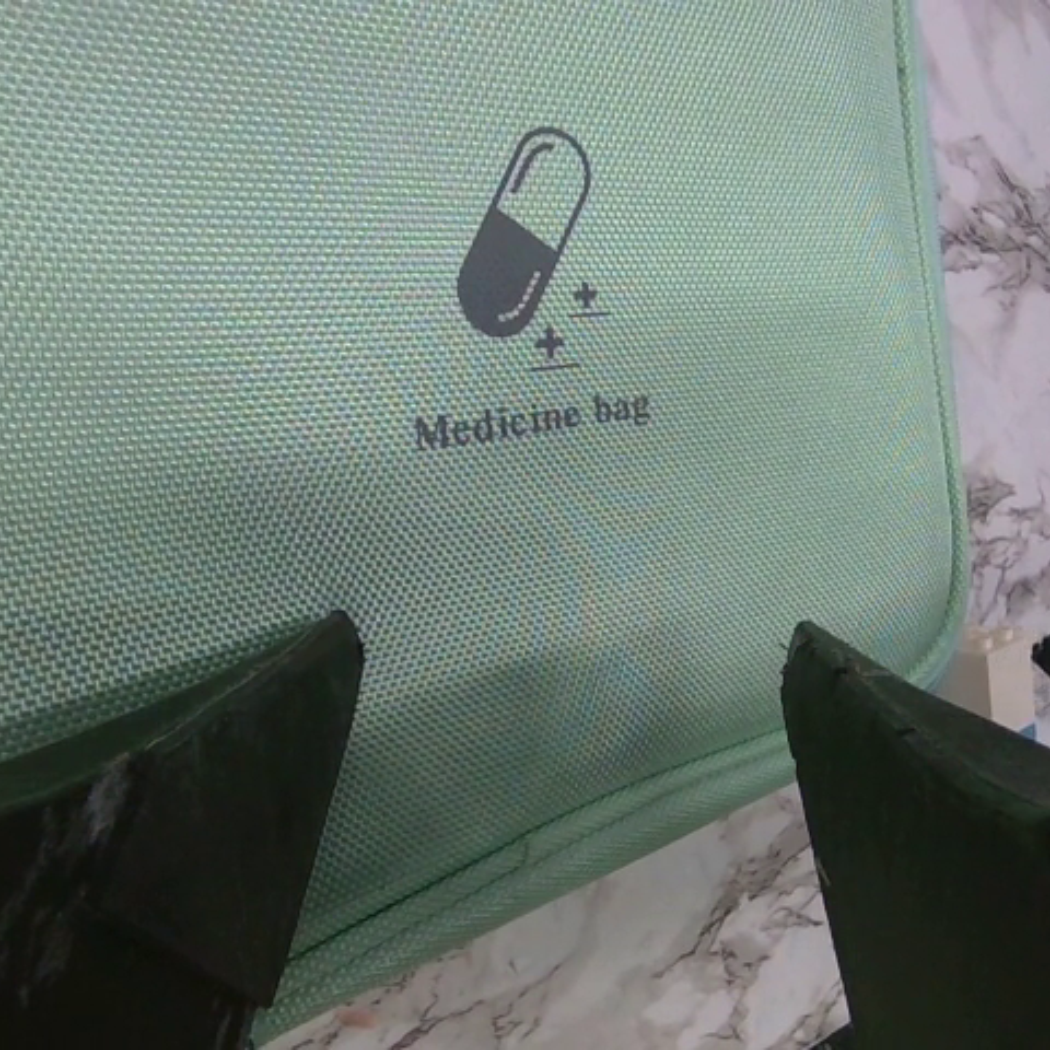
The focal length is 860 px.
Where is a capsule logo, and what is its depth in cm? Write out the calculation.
Location: (541, 195)
Edges: (486, 215), (564, 250)
Span in the image = sqrt((564 - 486)^2 + (250 - 215)^2) = 85 px
Real span ≈ 1.6 cm
Depth = focal length * real span / span in the image = 860 * 1.6 / 85 = 16.2 cm
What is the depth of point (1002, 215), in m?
0.403
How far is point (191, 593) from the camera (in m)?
0.133
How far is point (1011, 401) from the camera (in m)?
0.409
